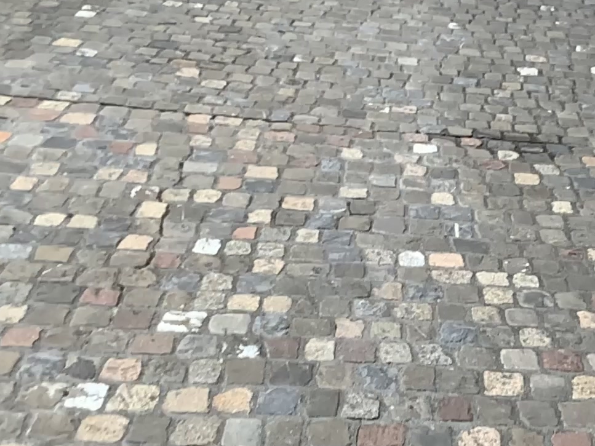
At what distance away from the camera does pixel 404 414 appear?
7.28 ft

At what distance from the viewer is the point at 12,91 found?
3848mm

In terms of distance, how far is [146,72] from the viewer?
4.07 m

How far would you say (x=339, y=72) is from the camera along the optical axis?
412 centimetres

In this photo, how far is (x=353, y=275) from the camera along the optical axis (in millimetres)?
2748

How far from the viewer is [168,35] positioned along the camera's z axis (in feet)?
14.8

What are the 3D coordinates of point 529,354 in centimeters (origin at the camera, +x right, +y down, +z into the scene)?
(58, 33, 242)

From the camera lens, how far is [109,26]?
15.2 ft

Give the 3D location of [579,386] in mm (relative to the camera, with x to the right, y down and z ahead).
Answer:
(682, 396, 2305)

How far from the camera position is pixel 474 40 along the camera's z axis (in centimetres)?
457

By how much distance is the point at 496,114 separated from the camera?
381 cm

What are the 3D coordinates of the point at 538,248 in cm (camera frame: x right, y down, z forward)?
(73, 8, 290)
